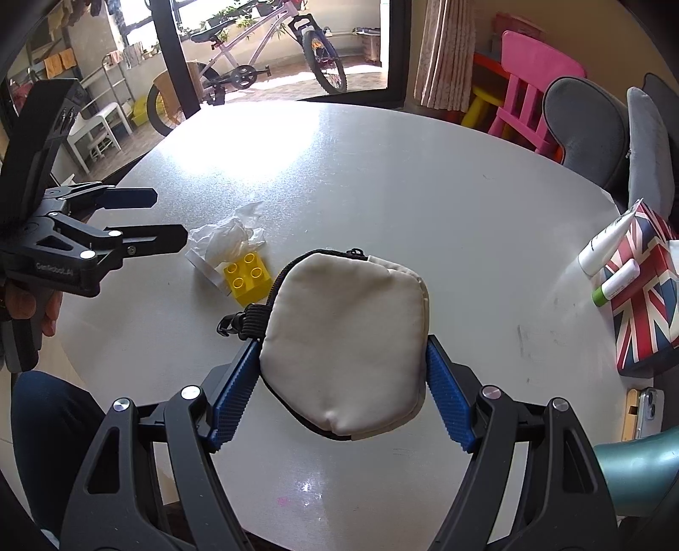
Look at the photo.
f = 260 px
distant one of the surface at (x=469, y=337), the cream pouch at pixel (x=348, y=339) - the surface at (x=469, y=337)
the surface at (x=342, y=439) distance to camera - 3.7 inches
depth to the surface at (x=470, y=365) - 6.5 inches
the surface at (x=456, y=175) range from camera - 10.6 inches
